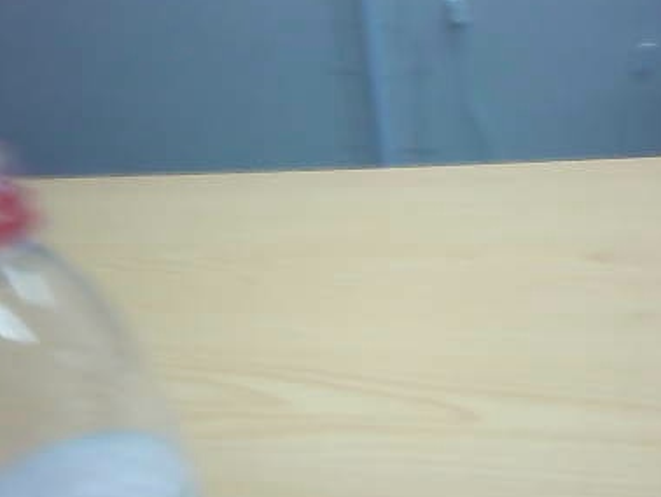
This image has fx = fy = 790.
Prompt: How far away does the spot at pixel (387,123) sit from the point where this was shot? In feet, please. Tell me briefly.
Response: The spot at pixel (387,123) sits 6.6 feet from the camera.

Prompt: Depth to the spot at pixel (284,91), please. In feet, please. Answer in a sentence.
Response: The z-distance from the camera to the spot at pixel (284,91) is 6.8 feet.

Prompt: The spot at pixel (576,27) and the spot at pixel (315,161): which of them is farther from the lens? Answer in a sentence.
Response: Ranking the spot at pixel (576,27) and the spot at pixel (315,161) by depth, the farther comes out as the spot at pixel (315,161).

